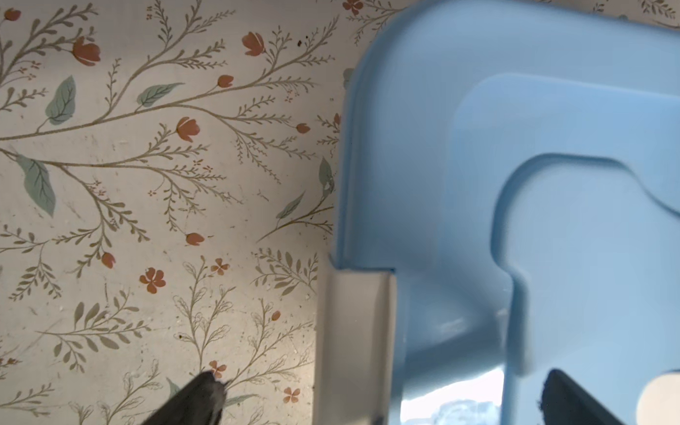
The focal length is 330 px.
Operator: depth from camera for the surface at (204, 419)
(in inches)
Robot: 3.7 inches
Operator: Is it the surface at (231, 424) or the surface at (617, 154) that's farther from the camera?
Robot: the surface at (231, 424)
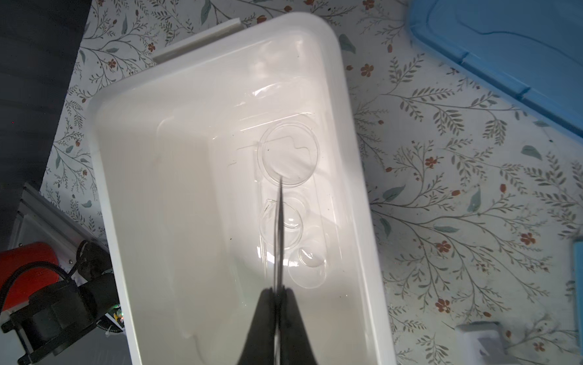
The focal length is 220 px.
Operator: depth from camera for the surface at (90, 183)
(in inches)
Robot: 16.4 inches
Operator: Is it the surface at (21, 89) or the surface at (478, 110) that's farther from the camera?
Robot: the surface at (21, 89)
